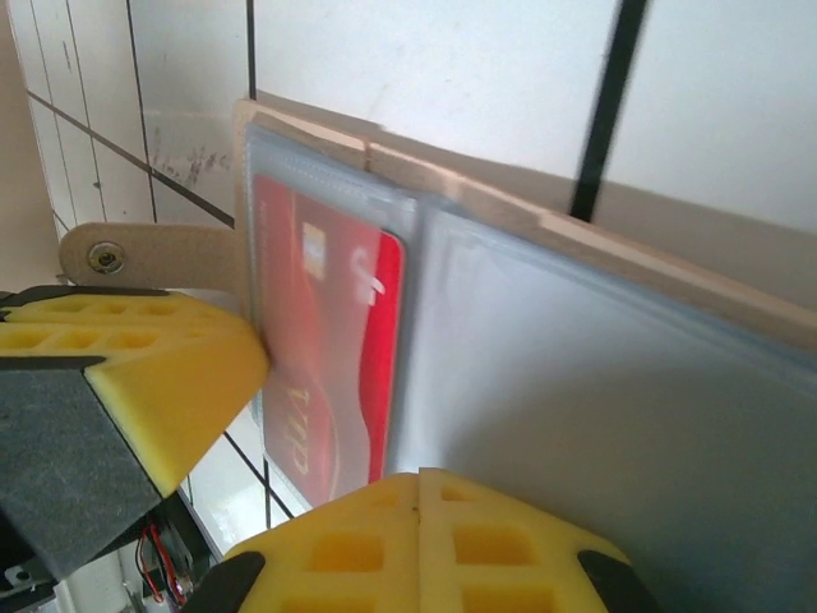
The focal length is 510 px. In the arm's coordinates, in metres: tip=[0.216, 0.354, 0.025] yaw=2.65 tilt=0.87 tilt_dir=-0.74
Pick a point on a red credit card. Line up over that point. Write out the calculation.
Red credit card: pixel (329, 267)
Where the gripper would land: (441, 485)
Offset right in the picture ≈ -0.030 m
Offset up in the picture ≈ 0.039 m
Picture right, in the arm's axes = (cos(yaw), sin(yaw)) = (cos(2.65), sin(2.65)) = (-0.882, 0.472)
Picture up, in the arm's axes = (-sin(yaw), cos(yaw)) = (-0.472, -0.882)
Move = offset right × picture right + offset up × picture up = -0.030 × (-0.882, 0.472) + 0.039 × (-0.472, -0.882) = (0.008, -0.049) m
Goal = tip + move = (0.216, 0.354) + (0.008, -0.049) = (0.224, 0.305) m
Distance to move = √(0.008² + (-0.049)²) = 0.050 m
Lined up already (within 0.02 m)? 0.050 ≥ 0.02, so no
